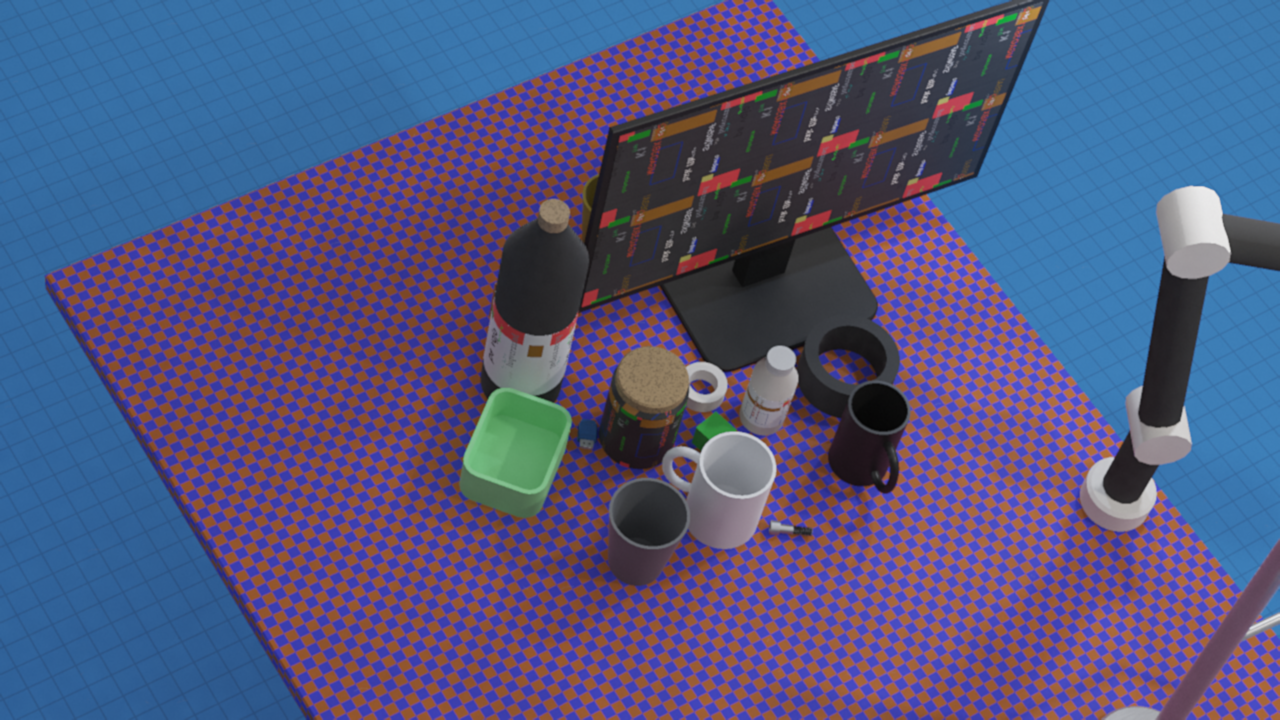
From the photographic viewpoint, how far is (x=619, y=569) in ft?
9.222

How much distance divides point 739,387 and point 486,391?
279 millimetres

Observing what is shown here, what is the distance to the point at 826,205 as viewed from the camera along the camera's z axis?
9.707ft

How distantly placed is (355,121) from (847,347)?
122.0 centimetres

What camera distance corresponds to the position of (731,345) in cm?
300.2

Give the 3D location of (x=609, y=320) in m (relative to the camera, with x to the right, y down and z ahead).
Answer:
(-0.034, -0.043, 3.009)

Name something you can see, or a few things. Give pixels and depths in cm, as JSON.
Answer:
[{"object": "bolt", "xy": [788, 529], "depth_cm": 288.1}, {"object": "bottle", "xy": [535, 306], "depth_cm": 275.3}]

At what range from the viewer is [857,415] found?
2.935 m

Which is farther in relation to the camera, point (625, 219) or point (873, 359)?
point (873, 359)

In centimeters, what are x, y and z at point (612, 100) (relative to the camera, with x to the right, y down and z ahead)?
(-3.2, -30.1, 317.8)

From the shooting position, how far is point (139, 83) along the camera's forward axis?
3988 mm

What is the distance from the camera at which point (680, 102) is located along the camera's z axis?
319.1 cm

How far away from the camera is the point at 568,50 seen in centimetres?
413.8

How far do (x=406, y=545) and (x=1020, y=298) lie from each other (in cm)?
145.6

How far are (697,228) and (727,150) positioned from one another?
13.0 centimetres

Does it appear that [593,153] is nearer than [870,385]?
No

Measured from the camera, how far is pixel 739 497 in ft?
9.133
